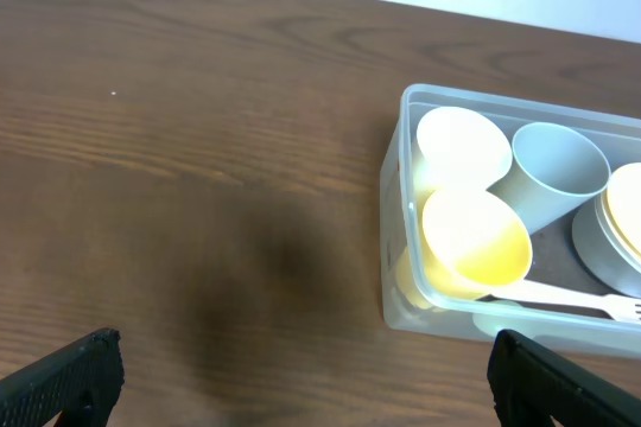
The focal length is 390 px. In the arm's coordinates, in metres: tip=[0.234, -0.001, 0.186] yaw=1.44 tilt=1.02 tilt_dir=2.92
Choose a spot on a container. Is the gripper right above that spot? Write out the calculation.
Container: pixel (395, 267)
Spot straight below the gripper: (258, 416)
Error right in the picture ≈ 0.090 m
Error up in the picture ≈ 0.093 m
Picture right, in the arm's axes = (cos(yaw), sin(yaw)) = (cos(1.44), sin(1.44)) = (0.130, 0.991)
Picture up, in the arm's axes = (-sin(yaw), cos(yaw)) = (-0.991, 0.130)
Move = error right * picture right + error up * picture up = 0.090 * (0.130, 0.991) + 0.093 * (-0.991, 0.130) = (-0.080, 0.101) m
Target = tip + move = (0.234, -0.001) + (-0.080, 0.101) = (0.154, 0.100) m
Length of the move = sqrt((-0.080)^2 + 0.101^2) = 0.129 m
Lined up (within 0.02 m)? 0.129 >= 0.02, so no
